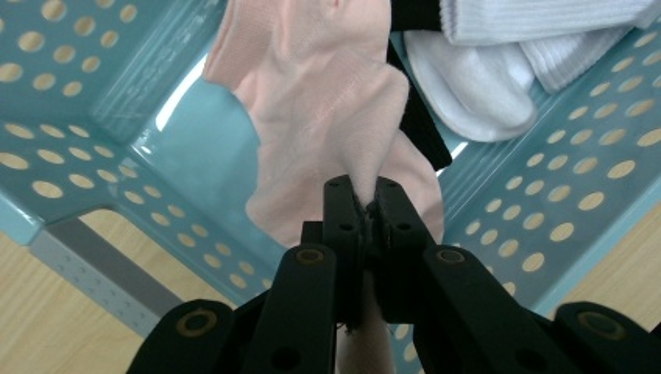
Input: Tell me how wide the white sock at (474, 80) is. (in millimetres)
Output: 59 mm.
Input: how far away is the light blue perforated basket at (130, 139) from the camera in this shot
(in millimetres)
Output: 184 mm.
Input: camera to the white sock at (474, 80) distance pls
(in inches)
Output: 6.3 in.
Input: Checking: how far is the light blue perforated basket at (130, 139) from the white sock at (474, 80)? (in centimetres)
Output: 18.2 cm.
